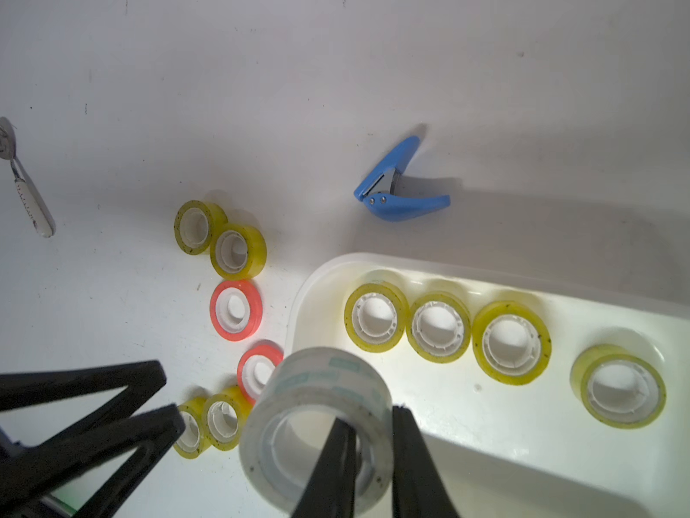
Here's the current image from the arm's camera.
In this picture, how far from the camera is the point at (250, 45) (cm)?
~27.6 cm
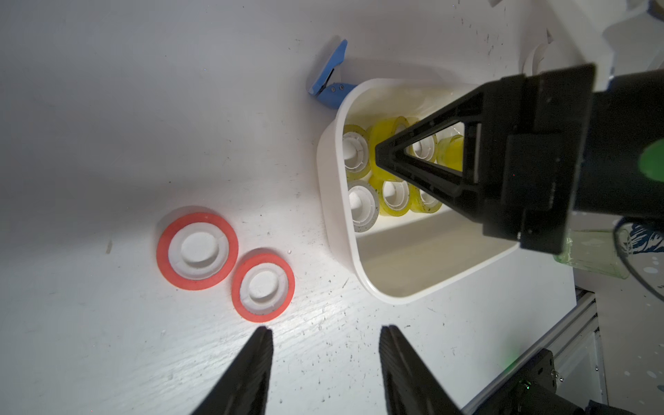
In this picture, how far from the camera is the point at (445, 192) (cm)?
~12.8 cm
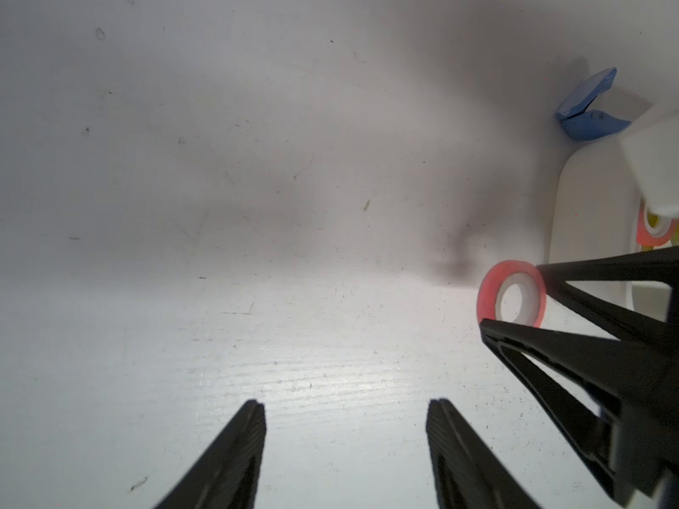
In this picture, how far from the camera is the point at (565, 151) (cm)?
~24.2 cm
